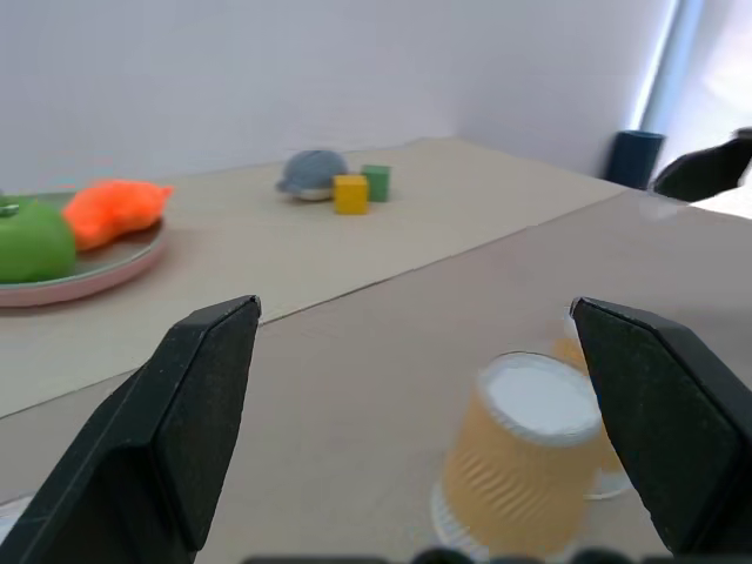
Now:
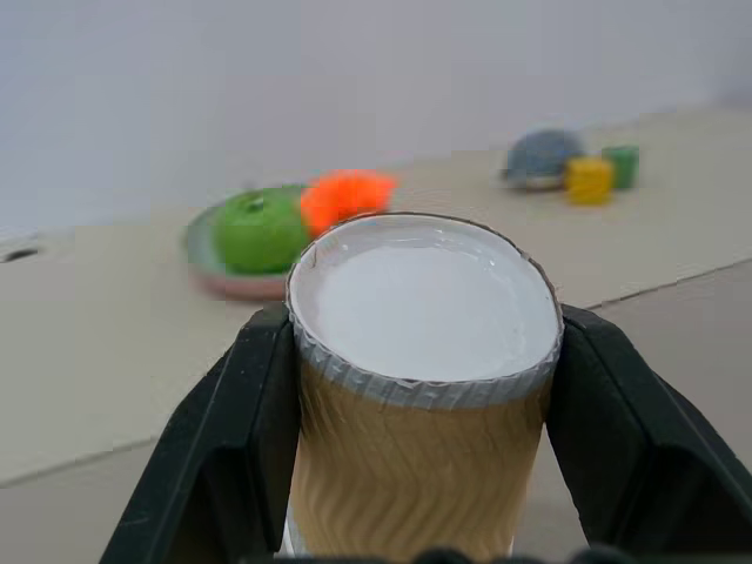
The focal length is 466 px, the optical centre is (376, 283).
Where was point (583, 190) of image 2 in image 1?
[346, 202]
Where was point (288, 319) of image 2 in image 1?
on the gripper
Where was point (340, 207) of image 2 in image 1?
[110, 215]
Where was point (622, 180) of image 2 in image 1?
[379, 194]
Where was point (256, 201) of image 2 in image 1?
[9, 207]
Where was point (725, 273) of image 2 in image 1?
[441, 266]
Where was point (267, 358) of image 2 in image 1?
on the gripper
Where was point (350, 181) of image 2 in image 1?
[122, 190]
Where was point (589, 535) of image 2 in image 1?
on the gripper
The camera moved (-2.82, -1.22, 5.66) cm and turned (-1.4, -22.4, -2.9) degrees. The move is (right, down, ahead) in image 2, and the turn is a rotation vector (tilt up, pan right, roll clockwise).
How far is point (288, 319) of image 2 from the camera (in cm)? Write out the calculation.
Match in image 1: it moves with the camera, so can't triangulate
Depth by eye: about 8.7 cm
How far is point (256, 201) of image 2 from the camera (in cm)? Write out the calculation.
Match in image 1: (9, 207)
Lens distortion: too large to triangulate
Depth by eye: about 36.4 cm
